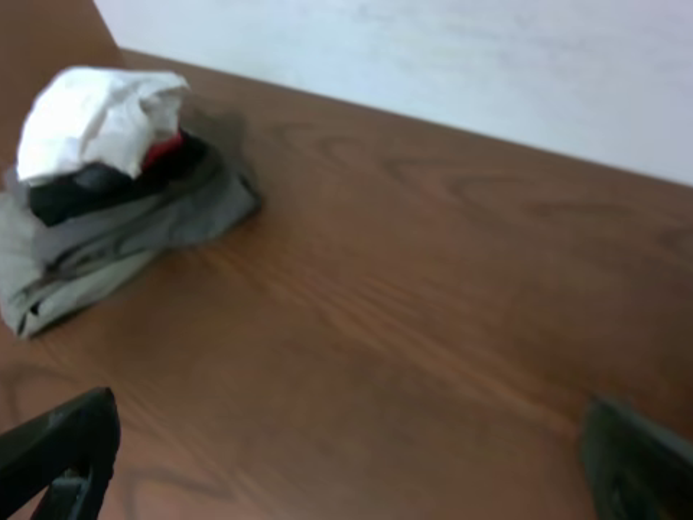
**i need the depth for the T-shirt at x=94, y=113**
20.5in

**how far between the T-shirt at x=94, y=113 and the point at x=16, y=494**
21.5in

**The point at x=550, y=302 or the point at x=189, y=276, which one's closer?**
the point at x=550, y=302

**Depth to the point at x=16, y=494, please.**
2.7in

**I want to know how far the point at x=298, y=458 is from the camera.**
16.2in

